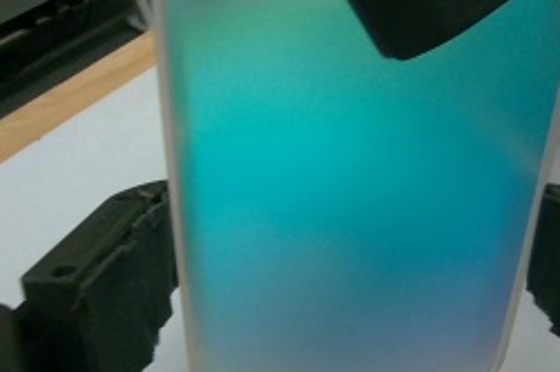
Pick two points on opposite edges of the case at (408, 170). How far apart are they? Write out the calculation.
True span: about 6.0 cm
Endpoints: (170, 170), (547, 170)
Span in pixels = 547 - 170 = 377 px
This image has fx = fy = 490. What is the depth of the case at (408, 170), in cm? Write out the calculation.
Distance = focal length * true span / span in pixels = 490 * 6.0 / 377 = 7.8 cm
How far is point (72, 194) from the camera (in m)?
0.315
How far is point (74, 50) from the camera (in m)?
1.795
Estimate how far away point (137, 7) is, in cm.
171.2
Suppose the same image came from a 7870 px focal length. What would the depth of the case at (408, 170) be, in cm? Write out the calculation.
Distance = focal length * true span / span in pixels = 7870 * 6.0 / 377 = 125.3 cm
